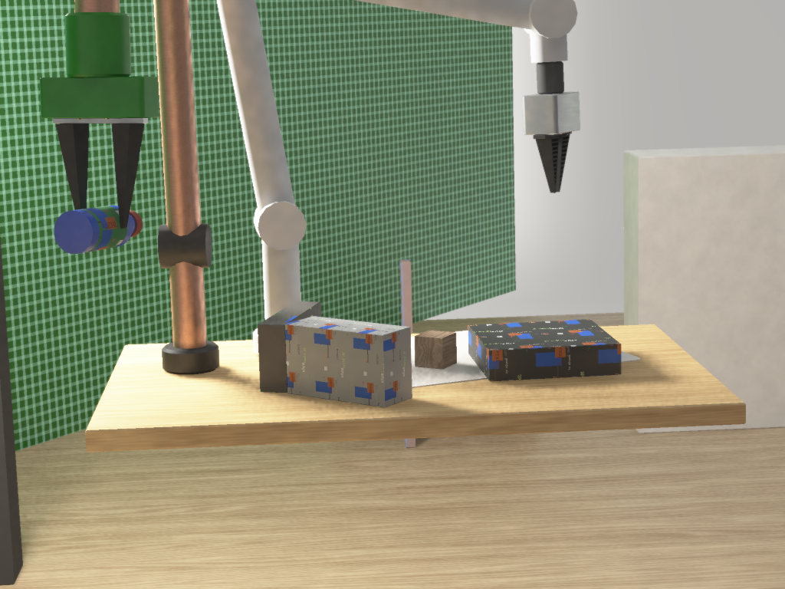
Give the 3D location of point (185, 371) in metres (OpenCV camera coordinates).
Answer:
(-0.294, 0.109, 2.357)

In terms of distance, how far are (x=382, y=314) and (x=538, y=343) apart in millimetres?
4476

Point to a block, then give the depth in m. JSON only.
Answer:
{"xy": [435, 350], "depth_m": 2.344}

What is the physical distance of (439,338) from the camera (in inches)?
92.05

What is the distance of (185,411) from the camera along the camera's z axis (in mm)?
2150

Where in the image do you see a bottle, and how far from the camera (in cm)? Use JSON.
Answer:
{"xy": [94, 229], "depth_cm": 175.3}

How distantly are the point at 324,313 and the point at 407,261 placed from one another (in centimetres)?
153.0

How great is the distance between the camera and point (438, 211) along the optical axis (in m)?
7.06

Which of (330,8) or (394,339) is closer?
(394,339)

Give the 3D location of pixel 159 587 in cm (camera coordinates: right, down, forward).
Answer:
(-54.4, 68.6, 389.1)

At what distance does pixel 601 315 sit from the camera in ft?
23.03

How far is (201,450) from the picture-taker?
5073 mm

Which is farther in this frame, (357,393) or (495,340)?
(495,340)

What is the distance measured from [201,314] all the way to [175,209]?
0.508 feet

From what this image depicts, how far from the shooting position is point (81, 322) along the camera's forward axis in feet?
17.45

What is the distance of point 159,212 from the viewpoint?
5.59 meters

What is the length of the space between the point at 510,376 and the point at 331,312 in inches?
166.08

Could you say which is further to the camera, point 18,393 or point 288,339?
point 18,393

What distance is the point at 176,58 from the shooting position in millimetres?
2285
